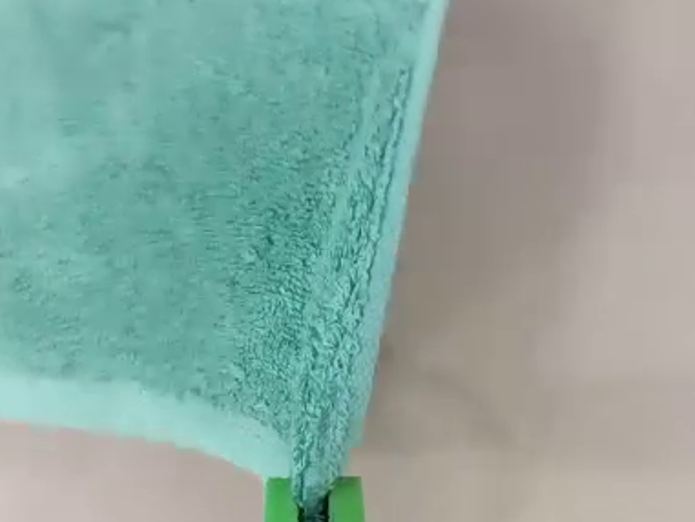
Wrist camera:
Question: So how far is the spot at (621, 203) from the spot at (270, 57)?
[1] 11.3 cm
[2] 5.5 cm
Answer: 1

Question: How far away does the spot at (646, 174) sit from the point where this was shot?
[1] 18.9 cm
[2] 9.8 cm
Answer: 1

Question: Report the depth value at the spot at (621, 203).
[1] 9.6 cm
[2] 19.1 cm
[3] 38.4 cm
Answer: 2

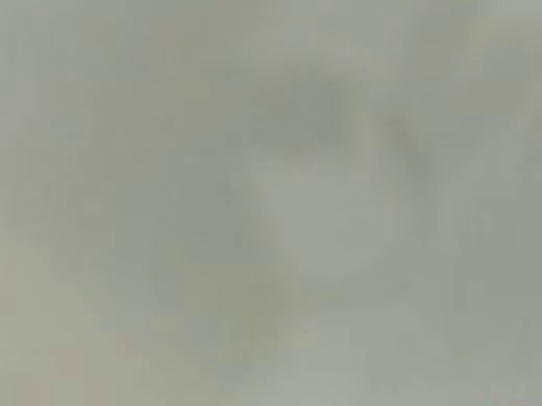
Question: So how far is the spot at (526, 9) from the spot at (278, 248)?
[1] 9.4 cm
[2] 14.4 cm
Answer: 2

Question: How far away does the spot at (159, 344) sit from the point where this was shot?
[1] 31.0 cm
[2] 46.8 cm
[3] 70.6 cm
[4] 106.5 cm
Answer: 1

Question: Report the depth value at the spot at (199, 163).
[1] 92.7 cm
[2] 53.0 cm
[3] 30.3 cm
Answer: 3

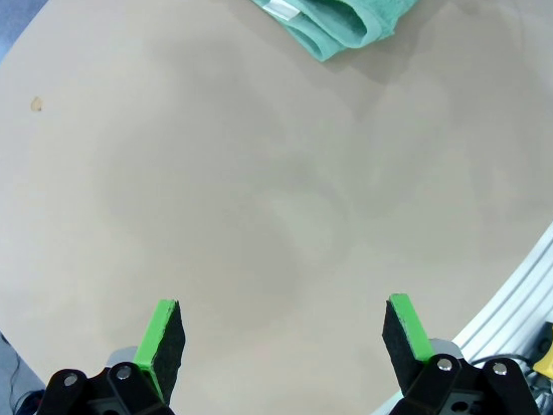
Question: So how far is the spot at (503, 224) from the spot at (446, 351)?
[1] 44.8 cm
[2] 10.7 cm
[3] 27.8 cm
[4] 17.3 cm
Answer: 3

Question: How far away does the spot at (472, 185) sit from the point where this was shot?
[1] 14.5 cm
[2] 31.5 cm
Answer: 2

Question: Report the depth value at the spot at (446, 351).
[1] 9.9 cm
[2] 19.8 cm
Answer: 1

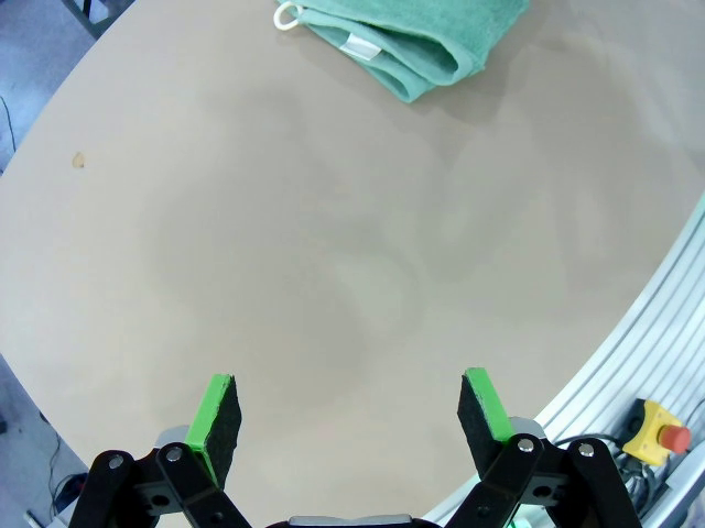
Question: So how far is the spot at (456, 396) from the spot at (138, 215)?
[1] 18.9 cm
[2] 6.3 cm
[3] 10.9 cm
[4] 32.7 cm
Answer: 4

Question: How far away does the spot at (183, 124) sit from the point where this was shot?
[1] 14.8 cm
[2] 32.3 cm
Answer: 2

Question: Report the depth value at the spot at (456, 396).
[1] 20.0 cm
[2] 12.3 cm
[3] 32.7 cm
Answer: 3

